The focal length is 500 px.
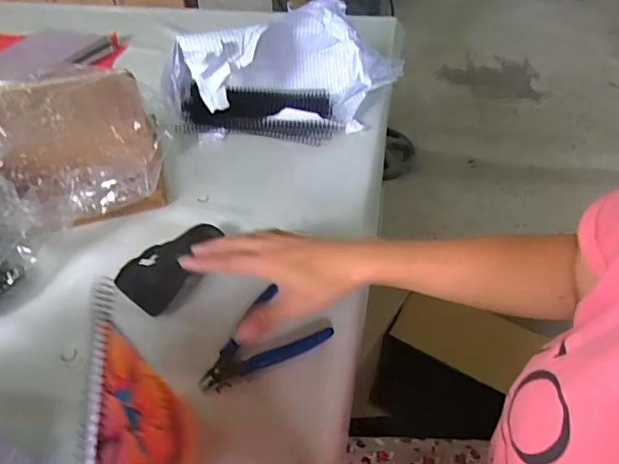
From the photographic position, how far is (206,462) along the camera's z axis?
0.366 m

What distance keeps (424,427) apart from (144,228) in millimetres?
794

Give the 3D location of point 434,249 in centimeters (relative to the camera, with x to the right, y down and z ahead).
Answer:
(10.3, 1.4, 41.2)

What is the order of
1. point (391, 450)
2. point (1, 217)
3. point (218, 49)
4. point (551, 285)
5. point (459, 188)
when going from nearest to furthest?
point (551, 285), point (1, 217), point (391, 450), point (218, 49), point (459, 188)

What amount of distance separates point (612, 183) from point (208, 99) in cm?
167.2

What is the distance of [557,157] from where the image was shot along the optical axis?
6.815 ft

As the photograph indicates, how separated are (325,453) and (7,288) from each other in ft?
1.168

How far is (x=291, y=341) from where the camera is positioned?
45.1 centimetres

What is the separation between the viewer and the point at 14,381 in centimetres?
43.9

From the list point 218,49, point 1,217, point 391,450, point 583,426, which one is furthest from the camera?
point 218,49

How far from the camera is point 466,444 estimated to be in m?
0.543

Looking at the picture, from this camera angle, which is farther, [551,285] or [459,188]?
[459,188]

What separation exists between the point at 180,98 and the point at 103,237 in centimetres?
24.5

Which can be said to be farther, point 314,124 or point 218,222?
point 314,124

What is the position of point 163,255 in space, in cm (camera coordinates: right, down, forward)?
(-15.2, 2.4, 51.6)

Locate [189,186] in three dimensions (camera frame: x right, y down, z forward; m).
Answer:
(-0.152, -0.057, 0.632)

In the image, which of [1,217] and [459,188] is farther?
[459,188]

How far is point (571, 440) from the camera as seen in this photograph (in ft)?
0.829

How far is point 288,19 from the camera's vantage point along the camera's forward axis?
702 mm

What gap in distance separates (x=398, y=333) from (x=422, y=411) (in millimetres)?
184

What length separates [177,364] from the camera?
442 mm

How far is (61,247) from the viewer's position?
0.546 metres

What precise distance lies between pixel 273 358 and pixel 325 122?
37.4cm
